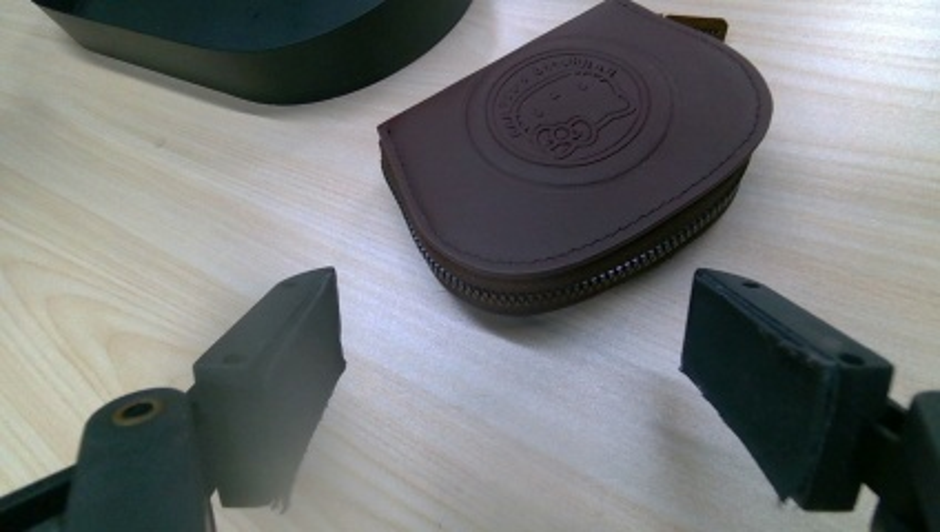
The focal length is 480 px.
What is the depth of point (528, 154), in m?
0.14
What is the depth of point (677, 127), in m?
0.13
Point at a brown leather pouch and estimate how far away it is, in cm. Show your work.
Location: (566, 162)
Edge pixels: (419, 247), (749, 66)
Size in the image = sqrt((749 - 419)**2 + (247 - 66)**2) = 376 px
Physical size ~ 10.6 cm
Depth = focal length * physical size / size in the image = 480 * 10.6 / 376 = 13.5 cm
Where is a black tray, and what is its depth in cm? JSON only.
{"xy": [282, 52], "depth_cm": 19.0}
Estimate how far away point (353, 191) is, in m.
0.18
